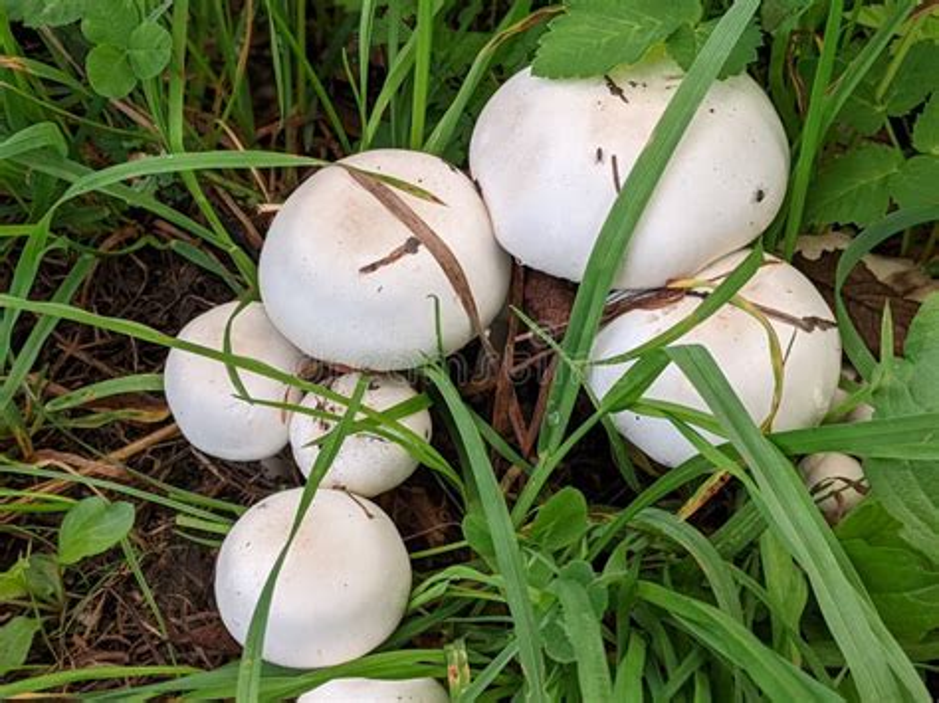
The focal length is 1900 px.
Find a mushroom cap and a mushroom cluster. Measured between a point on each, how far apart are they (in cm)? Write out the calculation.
Mushroom cap: pixel (597, 151), depth: about 58.5 cm
Mushroom cluster: pixel (444, 292), depth: about 60.0 cm
Difference across the image: about 6.4 cm
Depth difference = 60.0 - 58.5 = 1.5 cm
Total distance = sqrt(difference across the image^2 + depth difference^2) = sqrt(6.4^2 + 1.5^2) = 6.6 cm
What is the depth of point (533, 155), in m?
0.595
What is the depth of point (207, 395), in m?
0.619
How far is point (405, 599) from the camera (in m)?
0.604
